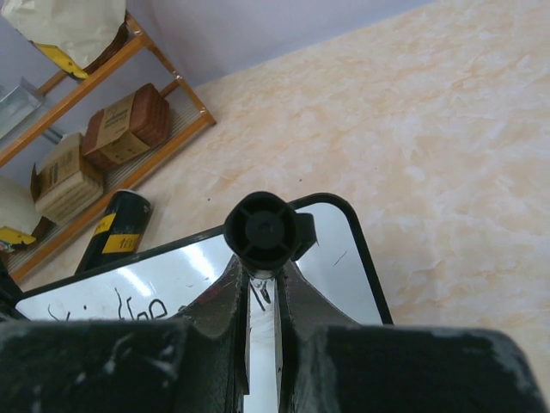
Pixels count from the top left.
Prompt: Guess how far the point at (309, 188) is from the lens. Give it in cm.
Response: About 40.5 centimeters from the camera.

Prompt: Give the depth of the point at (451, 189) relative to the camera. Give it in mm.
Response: I'd say 325 millimeters.

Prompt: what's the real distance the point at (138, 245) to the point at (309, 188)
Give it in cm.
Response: Estimated: 26.9 centimeters.

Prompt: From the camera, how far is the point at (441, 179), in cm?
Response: Looks like 33.5 centimeters.

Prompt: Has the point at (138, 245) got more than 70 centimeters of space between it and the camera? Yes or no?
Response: No

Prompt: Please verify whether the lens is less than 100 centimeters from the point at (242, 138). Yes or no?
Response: Yes

